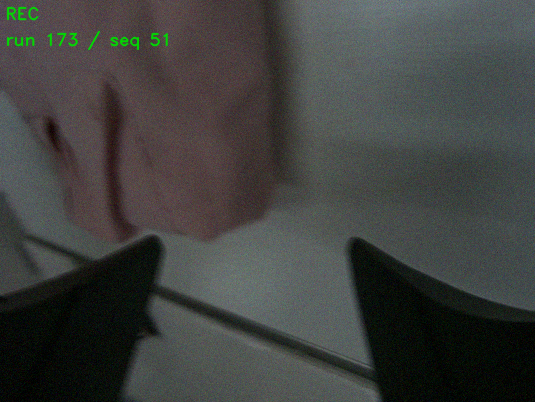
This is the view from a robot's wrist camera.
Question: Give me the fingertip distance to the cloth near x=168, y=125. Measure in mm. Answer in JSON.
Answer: {"estimate_mm": 95}

